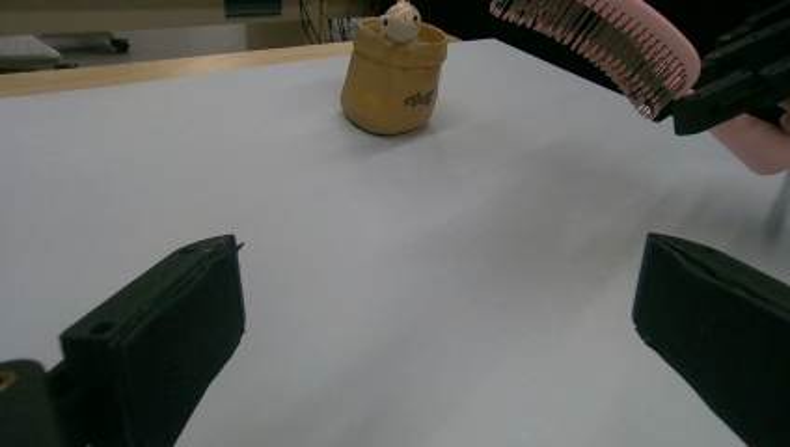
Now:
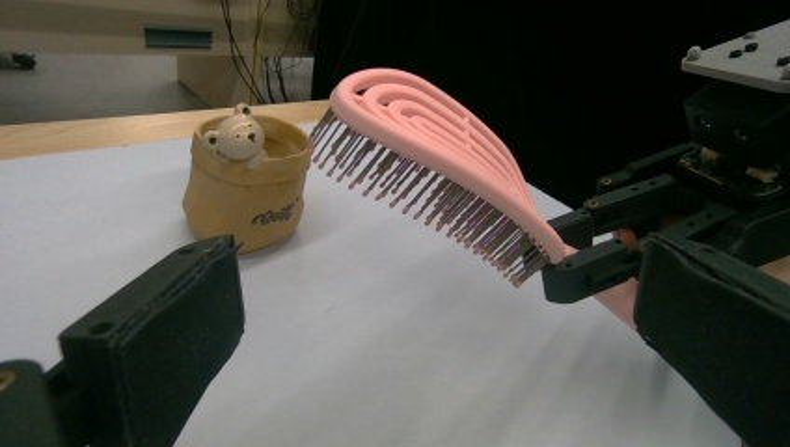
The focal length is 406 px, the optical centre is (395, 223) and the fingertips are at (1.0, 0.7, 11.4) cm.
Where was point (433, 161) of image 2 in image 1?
out of view
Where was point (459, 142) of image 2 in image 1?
out of view
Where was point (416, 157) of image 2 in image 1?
out of view
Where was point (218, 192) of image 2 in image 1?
[380, 76]
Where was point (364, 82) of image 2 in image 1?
out of view
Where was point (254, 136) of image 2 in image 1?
[416, 19]
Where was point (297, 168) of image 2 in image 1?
[440, 56]
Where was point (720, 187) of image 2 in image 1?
out of view
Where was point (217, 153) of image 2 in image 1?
[384, 37]
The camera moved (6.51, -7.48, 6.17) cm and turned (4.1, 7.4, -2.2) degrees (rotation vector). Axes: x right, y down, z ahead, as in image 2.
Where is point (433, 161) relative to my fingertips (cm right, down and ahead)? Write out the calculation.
Same point in image 1: out of view, so can't triangulate
Depth by eye ≈ 13.5 cm
Right of the camera = (x - centre x) × depth / focal length = (433 - 395) × 13.5 / 406 = 1.3 cm
Down from the camera = (y - centre y) × depth / focal length = (161 - 223) × 13.5 / 406 = -2.1 cm
From the fingertips = (right, down, depth) - fingertips = (1.3, -2.1, 13.5) - (1.0, 0.7, 11.4) = (0.3, -2.8, 2.1) cm
If I closed now, would that point be between the fingertips? no
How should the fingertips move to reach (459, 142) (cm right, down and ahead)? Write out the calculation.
Same point in image 1: out of view, so can't triangulate
Depth by eye ≈ 16.1 cm
Right of the camera = (x - centre x) × depth / focal length = (459 - 395) × 16.1 / 406 = 2.5 cm
Down from the camera = (y - centre y) × depth / focal length = (142 - 223) × 16.1 / 406 = -3.2 cm
From the fingertips = (right, down, depth) - fingertips = (2.5, -3.2, 16.1) - (1.0, 0.7, 11.4) = (1.5, -3.9, 4.7) cm
If I closed now, would that point be between the fingertips? no
